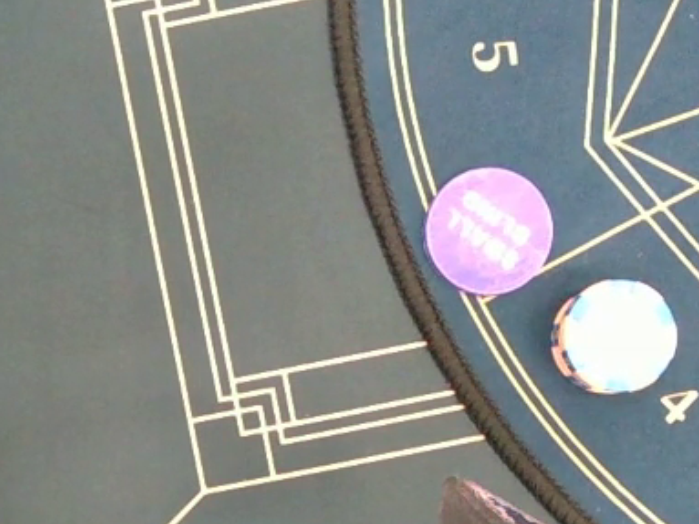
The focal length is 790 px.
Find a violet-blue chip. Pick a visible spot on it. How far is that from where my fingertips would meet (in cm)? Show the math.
Where the fingertips would meet: pixel (207, 493), depth ≈ 14.8 cm
Violet-blue chip: pixel (491, 230), depth ≈ 29.3 cm
Forward = object depth - fingertip depth = 29.3 - 14.8 = 14.5 cm
Right of the fingertips ≈ 9.9 cm
Down from the fingertips ≈ -7.4 cm
Straight-line distance = √(forward² + right² + down²) = √(14.5² + 9.9² + (-7.4)²) = 19.1 cm
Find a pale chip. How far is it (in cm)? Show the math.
Location: (615, 336)
Edges: (553, 337), (678, 337)
Size in pixels = 678 - 553 = 125 px
Real size ≈ 4.4 cm
Distance from the camera = focal length · real size / size in pixels = 790 · 4.4 / 125 = 27.8 cm
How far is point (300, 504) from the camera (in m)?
0.304
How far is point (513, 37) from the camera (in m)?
0.295
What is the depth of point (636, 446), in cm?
29.8
